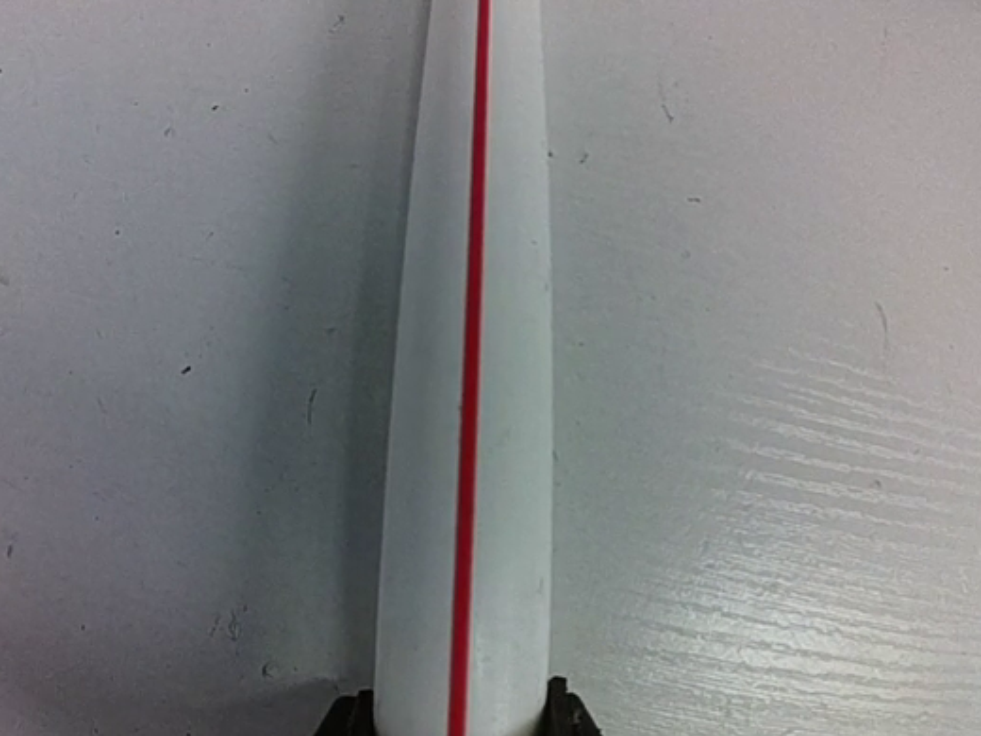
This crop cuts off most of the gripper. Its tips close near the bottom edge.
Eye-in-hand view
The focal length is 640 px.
1. Compute the distance along the gripper's forward axis from the finger tips to the red-striped low pipe @ (463, 367). I need it in m.
0.036
2. Does the ray from the fingers go within 0.021 m of the red-striped low pipe @ (463, 367)?
no
